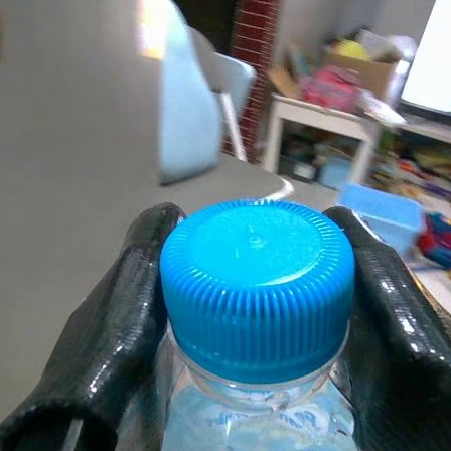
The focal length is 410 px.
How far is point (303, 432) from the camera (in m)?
0.07
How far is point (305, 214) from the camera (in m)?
0.08
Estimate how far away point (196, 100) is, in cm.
99.0
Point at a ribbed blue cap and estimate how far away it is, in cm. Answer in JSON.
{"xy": [259, 272], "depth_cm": 6.2}
